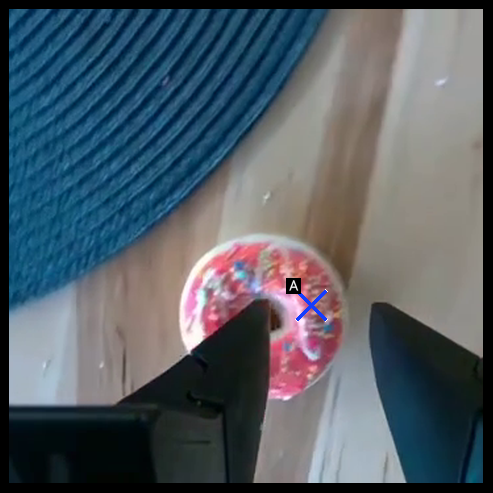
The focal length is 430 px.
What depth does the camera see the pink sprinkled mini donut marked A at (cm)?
About 12.0cm.
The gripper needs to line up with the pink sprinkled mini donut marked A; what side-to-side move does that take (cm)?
Left 0.4cm.
